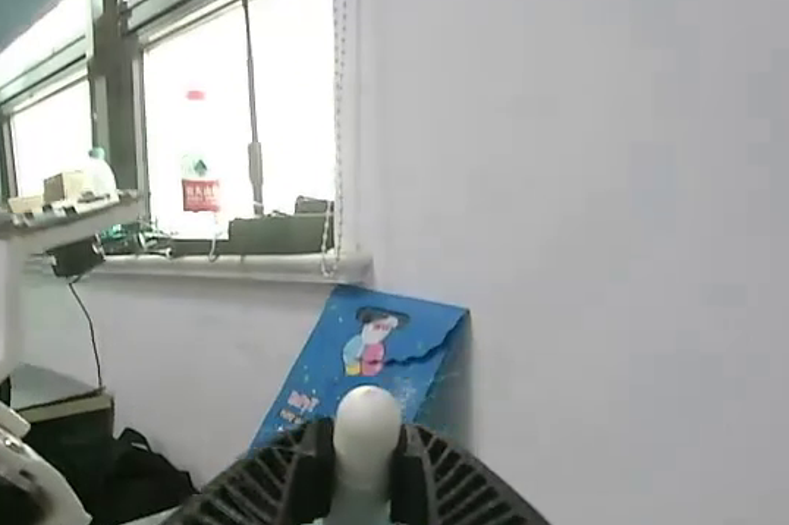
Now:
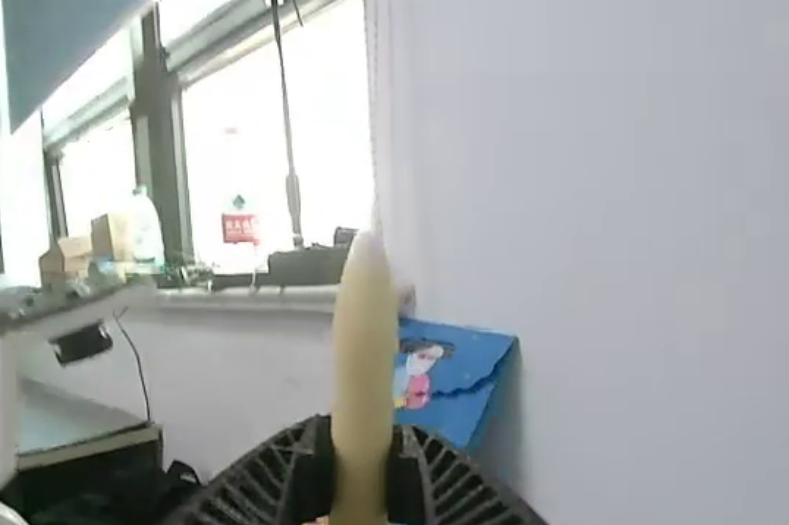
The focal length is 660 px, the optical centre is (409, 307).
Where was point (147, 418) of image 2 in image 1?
[98, 386]
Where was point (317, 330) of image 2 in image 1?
[276, 300]
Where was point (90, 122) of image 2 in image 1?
[45, 80]
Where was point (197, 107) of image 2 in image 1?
[158, 70]
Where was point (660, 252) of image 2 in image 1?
[609, 232]
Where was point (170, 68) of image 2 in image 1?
[132, 26]
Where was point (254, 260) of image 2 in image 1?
[214, 227]
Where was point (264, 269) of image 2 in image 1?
[224, 235]
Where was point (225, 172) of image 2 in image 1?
[185, 137]
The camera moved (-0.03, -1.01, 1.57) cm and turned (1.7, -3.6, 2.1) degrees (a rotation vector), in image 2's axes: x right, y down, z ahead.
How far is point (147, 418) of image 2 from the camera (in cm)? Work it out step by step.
Same point in image 1: (98, 386)
Lens distortion: small
Without the rotation = (98, 386) rotated by (-1.7, 3.6, -2.1) degrees = (149, 414)
Shift in y = 414 - 418 = -4 px, too small to triangulate
Depth by eye ~ 127.0 cm
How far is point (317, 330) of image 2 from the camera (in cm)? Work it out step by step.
Same point in image 1: (276, 300)
Lens distortion: small
Without the rotation = (276, 300) rotated by (-1.7, 3.6, -2.1) degrees = (319, 324)
Shift in y = 324 - 330 = -6 px, too small to triangulate
Depth by eye ~ 83.9 cm
